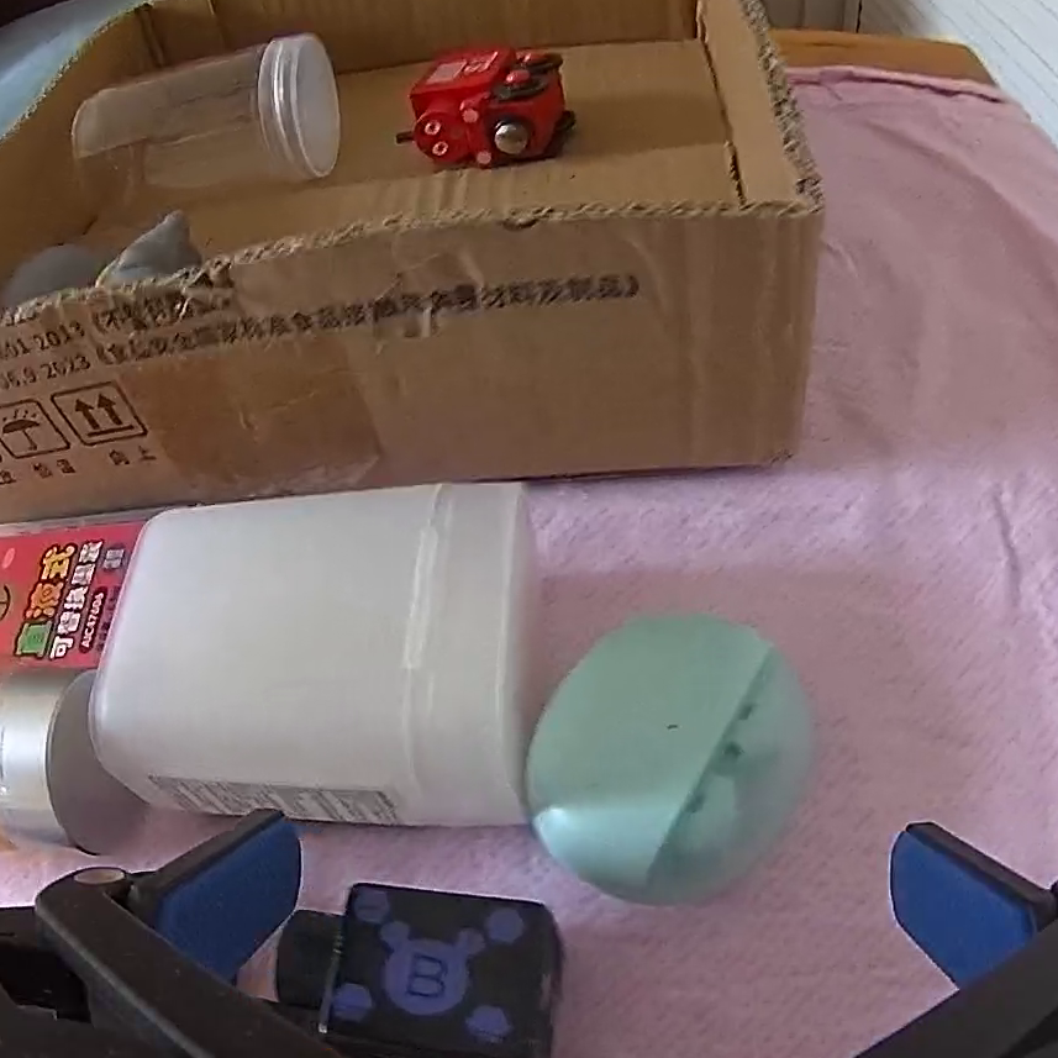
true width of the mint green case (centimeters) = 4.9
